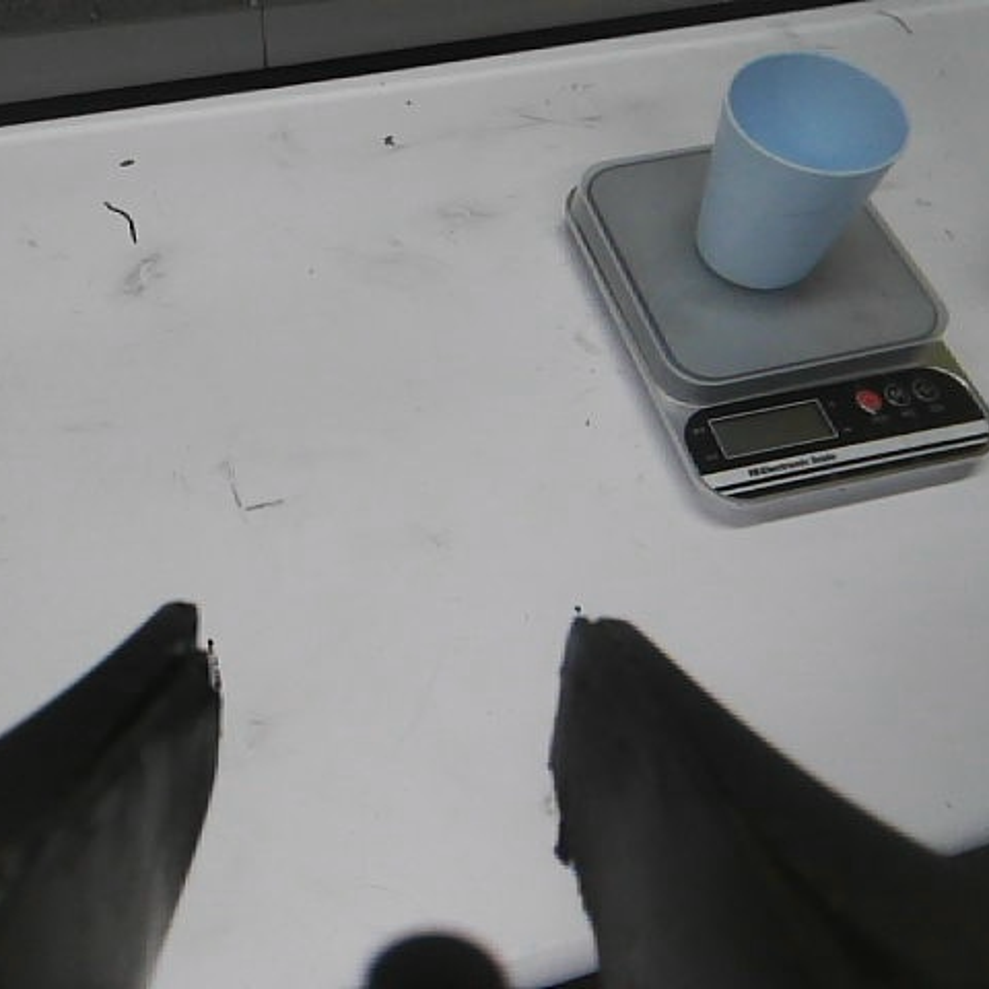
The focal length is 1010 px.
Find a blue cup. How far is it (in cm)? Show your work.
Location: (812, 128)
Opposite edges: (719, 120), (851, 215)
Apparent span = sqrt((851 - 719)^2 + (215 - 120)^2) = 163 px
Actual span ≈ 6.8 cm
Distance from the camera = focal length * actual span / apparent span = 1010 * 6.8 / 163 = 42.1 cm
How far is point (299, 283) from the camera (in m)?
0.518
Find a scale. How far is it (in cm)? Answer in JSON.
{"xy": [819, 392], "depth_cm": 46.4}
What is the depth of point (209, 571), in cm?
42.7
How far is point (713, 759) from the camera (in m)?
0.086
